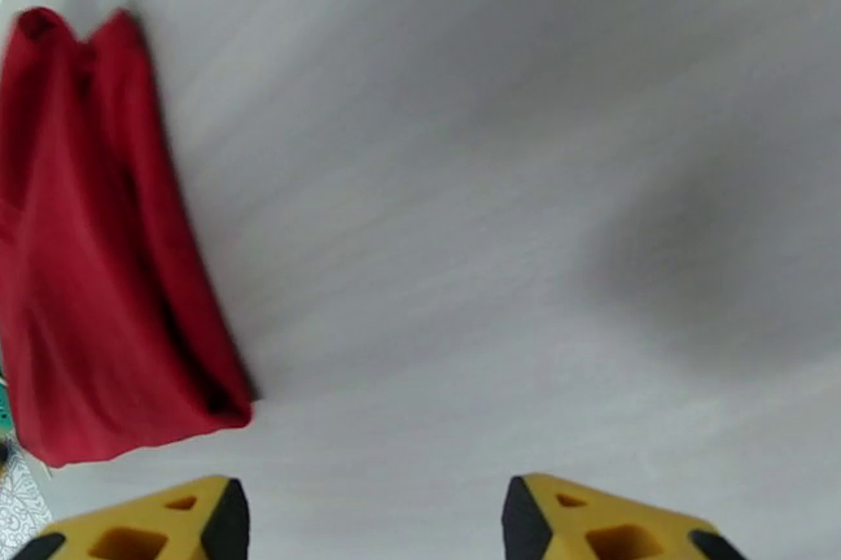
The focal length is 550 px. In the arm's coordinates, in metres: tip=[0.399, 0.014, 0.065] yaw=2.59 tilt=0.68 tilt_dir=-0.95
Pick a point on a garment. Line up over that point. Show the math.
Garment: pixel (119, 355)
Going straight down, the gripper lands at: (518, 391)
Offset right in the picture ≈ -0.170 m
Offset up in the picture ≈ -0.033 m (measured parallel to the ground, though from here the point appears above the landing spot)
Picture right, in the arm's axes = (cos(yaw), sin(yaw)) = (cos(2.59), sin(2.59)) = (-0.852, 0.524)
Picture up, in the arm's axes = (-sin(yaw), cos(yaw)) = (-0.524, -0.852)
Move = offset right * picture right + offset up * picture up = -0.170 * (-0.852, 0.524) + (-0.033) * (-0.524, -0.852) = (0.162, -0.061) m
New position = tip + move = (0.399, 0.014) + (0.162, -0.061) = (0.561, -0.047) m
Length of the move = sqrt(0.162^2 + (-0.061)^2) = 0.173 m
Lined up before the move (within 0.02 m)? 0.173 >= 0.02, so no
